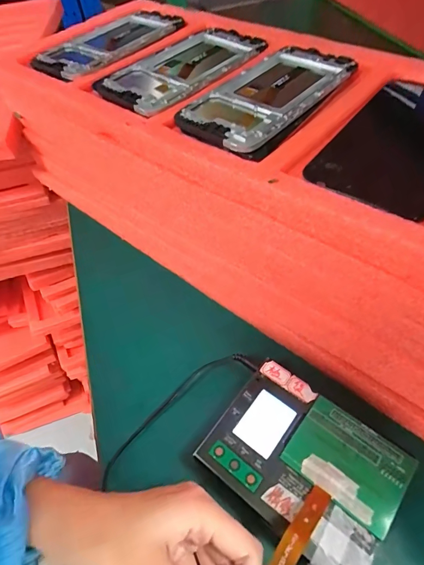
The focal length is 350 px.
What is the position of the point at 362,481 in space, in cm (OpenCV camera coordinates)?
(10.1, 13.4, 23.5)

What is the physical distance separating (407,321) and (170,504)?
6.94 inches

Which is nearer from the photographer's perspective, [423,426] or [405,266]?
[405,266]

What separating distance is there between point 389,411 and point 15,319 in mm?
730

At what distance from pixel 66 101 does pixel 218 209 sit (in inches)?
6.35

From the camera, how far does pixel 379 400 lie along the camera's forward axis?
0.929 feet

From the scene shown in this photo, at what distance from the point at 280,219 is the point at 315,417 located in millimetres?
150

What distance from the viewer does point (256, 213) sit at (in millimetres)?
227

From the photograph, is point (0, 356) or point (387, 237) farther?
point (0, 356)

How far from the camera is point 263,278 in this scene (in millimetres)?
287

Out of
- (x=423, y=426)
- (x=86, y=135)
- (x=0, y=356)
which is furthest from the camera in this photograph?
(x=0, y=356)

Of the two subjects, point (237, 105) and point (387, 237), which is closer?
point (387, 237)

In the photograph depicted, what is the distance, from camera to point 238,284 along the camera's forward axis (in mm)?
323

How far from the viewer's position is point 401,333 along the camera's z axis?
0.698ft

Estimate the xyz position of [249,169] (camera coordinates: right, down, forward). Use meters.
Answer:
(0.023, -0.070, 0.217)

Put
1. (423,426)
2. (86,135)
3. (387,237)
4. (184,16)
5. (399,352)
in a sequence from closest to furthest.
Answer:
1. (387,237)
2. (399,352)
3. (423,426)
4. (86,135)
5. (184,16)

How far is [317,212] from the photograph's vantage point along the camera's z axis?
0.628 ft

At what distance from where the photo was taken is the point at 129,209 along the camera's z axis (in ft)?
1.189

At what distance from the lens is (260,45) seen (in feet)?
1.081

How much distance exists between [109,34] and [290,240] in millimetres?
322

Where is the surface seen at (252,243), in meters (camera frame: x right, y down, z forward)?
(0.030, -0.029, 0.256)

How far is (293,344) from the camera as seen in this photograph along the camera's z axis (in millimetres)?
320
